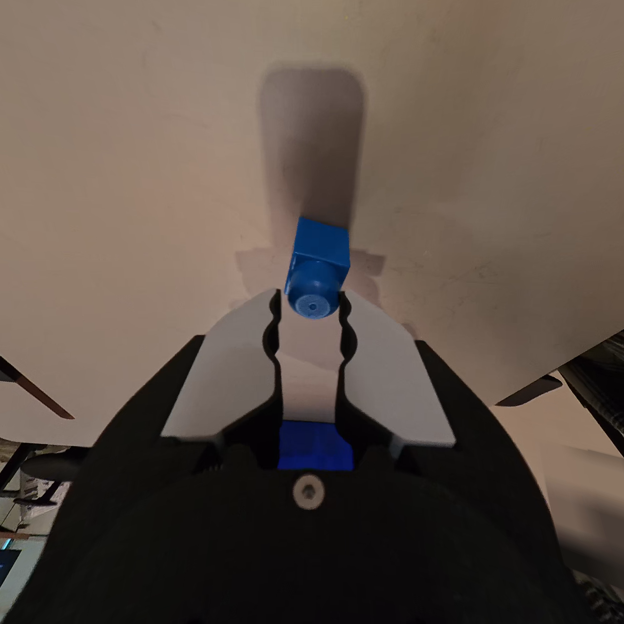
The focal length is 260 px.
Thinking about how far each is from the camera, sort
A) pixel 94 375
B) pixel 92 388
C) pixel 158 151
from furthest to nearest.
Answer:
pixel 92 388
pixel 94 375
pixel 158 151

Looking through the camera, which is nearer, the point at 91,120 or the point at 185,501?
the point at 185,501

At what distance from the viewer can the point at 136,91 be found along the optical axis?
0.117 m

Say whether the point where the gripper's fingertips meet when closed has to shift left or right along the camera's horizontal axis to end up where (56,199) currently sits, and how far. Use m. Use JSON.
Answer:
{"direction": "left", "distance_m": 0.149}

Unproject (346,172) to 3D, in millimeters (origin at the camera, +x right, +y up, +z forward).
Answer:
(18, 75, 140)

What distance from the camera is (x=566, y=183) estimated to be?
0.143m

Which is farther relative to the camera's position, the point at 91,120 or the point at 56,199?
the point at 56,199

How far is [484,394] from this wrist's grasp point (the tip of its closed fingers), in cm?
30.5

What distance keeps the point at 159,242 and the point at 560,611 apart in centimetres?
21.4

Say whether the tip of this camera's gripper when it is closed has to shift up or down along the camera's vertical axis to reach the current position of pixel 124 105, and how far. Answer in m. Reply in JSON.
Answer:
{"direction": "up", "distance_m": 0.085}

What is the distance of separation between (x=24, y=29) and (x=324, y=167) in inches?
5.11

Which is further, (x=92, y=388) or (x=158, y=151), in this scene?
(x=92, y=388)

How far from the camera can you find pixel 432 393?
74mm

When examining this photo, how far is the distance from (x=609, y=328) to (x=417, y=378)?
278 mm

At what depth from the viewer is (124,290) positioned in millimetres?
206

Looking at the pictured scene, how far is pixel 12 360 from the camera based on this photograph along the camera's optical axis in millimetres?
284

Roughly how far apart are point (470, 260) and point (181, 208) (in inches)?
7.50

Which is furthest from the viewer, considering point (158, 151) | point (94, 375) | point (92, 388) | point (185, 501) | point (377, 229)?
point (92, 388)

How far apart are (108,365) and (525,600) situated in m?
0.358

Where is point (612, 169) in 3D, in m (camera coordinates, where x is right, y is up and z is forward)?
(0.158, 0.075, 0.138)

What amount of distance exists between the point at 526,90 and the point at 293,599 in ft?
0.609

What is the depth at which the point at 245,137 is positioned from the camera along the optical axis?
0.129m

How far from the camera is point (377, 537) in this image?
1.73 inches

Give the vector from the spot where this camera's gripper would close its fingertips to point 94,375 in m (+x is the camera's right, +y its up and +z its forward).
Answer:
(-0.255, -0.084, 0.164)

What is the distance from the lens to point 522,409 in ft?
6.066

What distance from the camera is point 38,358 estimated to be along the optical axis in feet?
0.925

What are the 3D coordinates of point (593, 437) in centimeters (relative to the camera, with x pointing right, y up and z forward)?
(151.3, -67.2, 140.5)
